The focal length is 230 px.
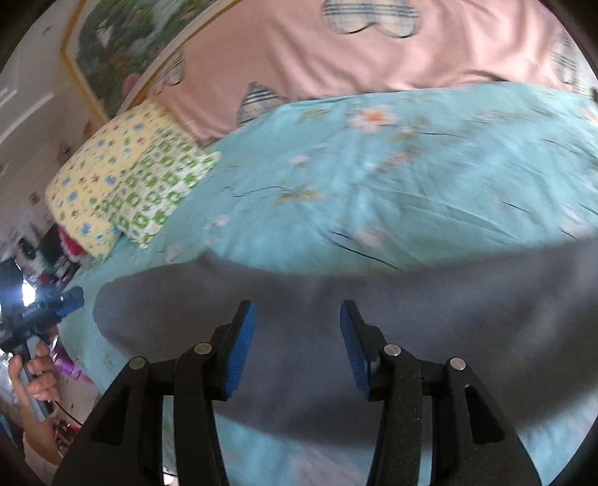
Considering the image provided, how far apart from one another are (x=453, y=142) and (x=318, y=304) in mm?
270

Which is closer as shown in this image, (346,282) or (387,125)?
(346,282)

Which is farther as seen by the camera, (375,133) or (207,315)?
(375,133)

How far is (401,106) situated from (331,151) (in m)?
0.176

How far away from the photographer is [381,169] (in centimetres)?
28.2

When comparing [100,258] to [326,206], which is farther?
[100,258]

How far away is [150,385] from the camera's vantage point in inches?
2.22

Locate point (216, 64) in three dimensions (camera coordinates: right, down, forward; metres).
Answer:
(-0.209, -0.470, 0.422)

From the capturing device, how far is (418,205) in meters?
0.209

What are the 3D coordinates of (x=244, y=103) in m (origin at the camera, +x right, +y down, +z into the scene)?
(-0.142, -0.382, 0.514)

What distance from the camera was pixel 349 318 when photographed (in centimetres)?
9.8

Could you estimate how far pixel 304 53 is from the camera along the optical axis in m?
0.371

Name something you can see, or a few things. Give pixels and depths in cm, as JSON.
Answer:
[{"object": "pants", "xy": [411, 318], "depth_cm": 13.8}]

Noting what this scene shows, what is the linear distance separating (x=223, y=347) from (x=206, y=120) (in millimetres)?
690

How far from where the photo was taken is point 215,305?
21.6 centimetres

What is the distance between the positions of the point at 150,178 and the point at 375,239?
22.67 inches

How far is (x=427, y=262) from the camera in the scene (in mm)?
166

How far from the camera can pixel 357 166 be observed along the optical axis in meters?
0.310
